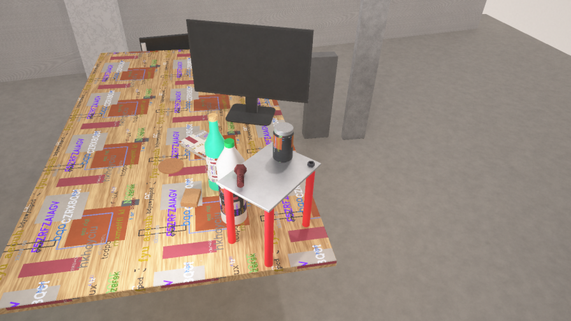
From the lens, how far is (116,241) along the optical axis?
1.211m

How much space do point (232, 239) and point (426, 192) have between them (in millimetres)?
1851

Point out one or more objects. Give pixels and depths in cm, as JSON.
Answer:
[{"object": "bolt", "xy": [240, 174], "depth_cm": 105.6}, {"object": "jar", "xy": [283, 142], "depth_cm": 109.6}, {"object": "monitor", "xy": [250, 65], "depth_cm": 170.6}, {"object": "box", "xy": [190, 197], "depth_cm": 135.5}]

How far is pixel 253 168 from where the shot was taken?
1.121 meters

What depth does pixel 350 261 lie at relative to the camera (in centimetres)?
216.2

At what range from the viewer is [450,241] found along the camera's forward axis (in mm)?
2305

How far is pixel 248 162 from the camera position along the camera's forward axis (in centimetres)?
114.5

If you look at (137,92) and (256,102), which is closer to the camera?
(256,102)

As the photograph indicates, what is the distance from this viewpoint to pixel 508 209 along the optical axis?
254.5 centimetres

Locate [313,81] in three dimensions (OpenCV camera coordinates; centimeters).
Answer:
(21.1, -58.5, 284.0)

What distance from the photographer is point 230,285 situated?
201.0 cm

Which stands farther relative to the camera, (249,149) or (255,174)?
(249,149)

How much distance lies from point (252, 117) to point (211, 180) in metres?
0.527

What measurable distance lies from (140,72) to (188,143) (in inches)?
33.28

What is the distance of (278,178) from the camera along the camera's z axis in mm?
1090

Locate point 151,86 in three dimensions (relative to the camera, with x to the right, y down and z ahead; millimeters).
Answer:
(-723, -399, 2071)

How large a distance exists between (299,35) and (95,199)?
1.012 m

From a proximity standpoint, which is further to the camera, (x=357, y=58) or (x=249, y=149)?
(x=357, y=58)
